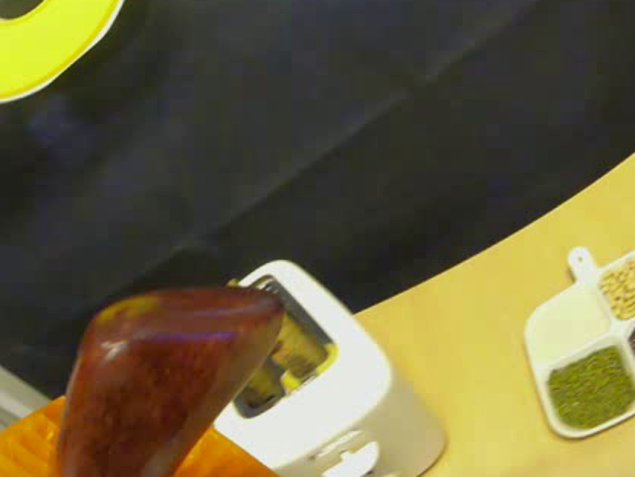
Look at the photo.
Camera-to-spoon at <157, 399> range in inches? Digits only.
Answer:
2.5
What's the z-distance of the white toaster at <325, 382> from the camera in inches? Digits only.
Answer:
12.0
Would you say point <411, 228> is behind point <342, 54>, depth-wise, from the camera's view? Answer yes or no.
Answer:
Yes
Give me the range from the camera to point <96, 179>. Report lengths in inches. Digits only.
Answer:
19.6
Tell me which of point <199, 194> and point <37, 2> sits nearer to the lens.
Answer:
point <37, 2>
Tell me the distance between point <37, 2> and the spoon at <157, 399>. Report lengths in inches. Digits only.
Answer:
19.9
